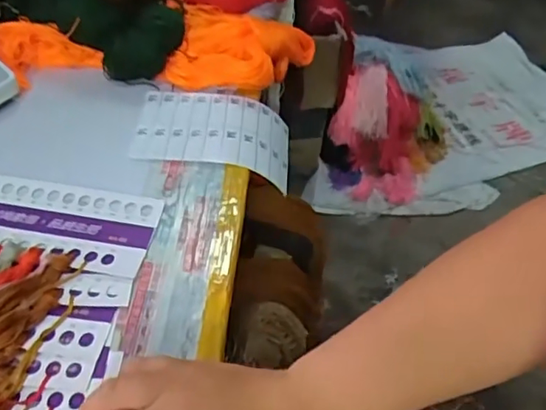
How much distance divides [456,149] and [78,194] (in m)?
1.162

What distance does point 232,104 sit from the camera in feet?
1.853

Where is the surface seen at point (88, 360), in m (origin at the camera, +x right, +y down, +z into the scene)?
(-0.124, 0.105, 0.377)

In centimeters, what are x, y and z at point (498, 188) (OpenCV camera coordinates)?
(55.0, -4.1, 136.9)

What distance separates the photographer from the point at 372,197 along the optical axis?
1.303 metres

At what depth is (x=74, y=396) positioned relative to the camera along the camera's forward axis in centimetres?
36.1

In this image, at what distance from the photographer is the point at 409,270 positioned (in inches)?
47.10

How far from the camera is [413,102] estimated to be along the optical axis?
4.474 ft

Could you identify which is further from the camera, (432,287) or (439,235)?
(439,235)

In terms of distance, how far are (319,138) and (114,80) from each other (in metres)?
0.768

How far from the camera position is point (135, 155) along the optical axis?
1.722 feet

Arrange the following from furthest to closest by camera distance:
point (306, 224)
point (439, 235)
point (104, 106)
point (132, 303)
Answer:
point (439, 235) → point (306, 224) → point (104, 106) → point (132, 303)

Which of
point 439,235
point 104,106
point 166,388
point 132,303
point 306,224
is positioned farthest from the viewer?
point 439,235

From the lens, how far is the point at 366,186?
4.359 feet

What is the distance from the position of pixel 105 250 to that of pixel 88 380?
0.108m

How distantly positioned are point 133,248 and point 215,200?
83mm

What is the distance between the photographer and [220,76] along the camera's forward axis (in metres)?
0.570

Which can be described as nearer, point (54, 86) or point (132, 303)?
point (132, 303)

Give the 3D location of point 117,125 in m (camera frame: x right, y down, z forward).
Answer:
(-0.152, -0.078, 0.548)

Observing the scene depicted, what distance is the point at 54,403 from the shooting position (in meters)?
0.358

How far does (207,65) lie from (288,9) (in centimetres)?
18.1

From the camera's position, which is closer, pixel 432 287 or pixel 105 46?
pixel 432 287

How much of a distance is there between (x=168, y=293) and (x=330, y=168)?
3.177 ft
